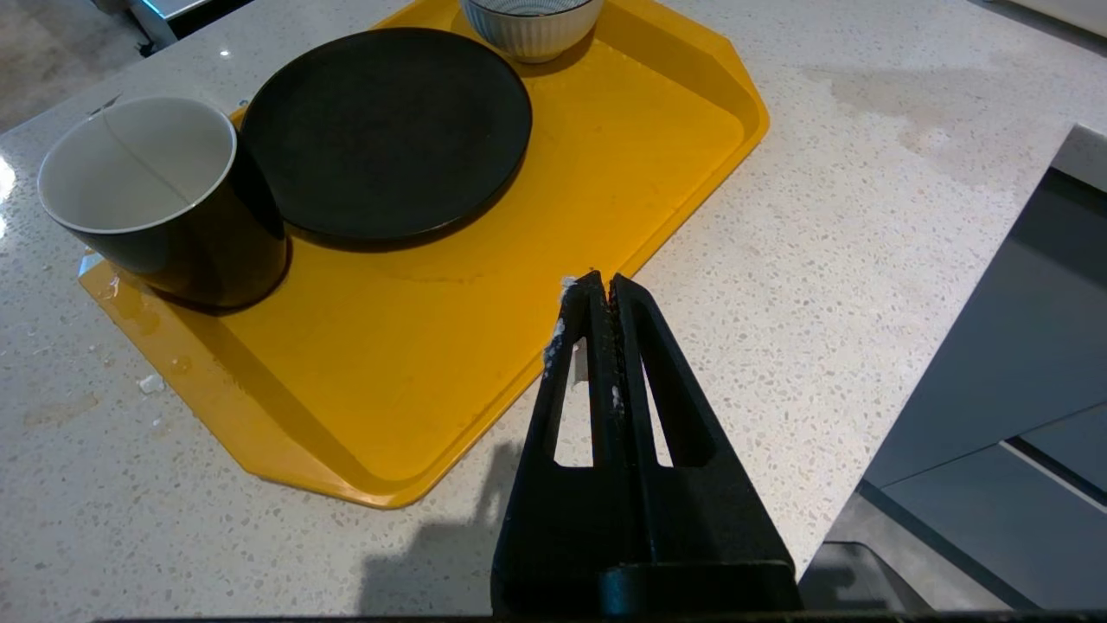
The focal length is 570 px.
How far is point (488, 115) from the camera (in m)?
0.403
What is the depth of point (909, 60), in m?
0.462
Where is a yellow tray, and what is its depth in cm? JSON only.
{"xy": [692, 79], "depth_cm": 43.0}
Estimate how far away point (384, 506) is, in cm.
27.4
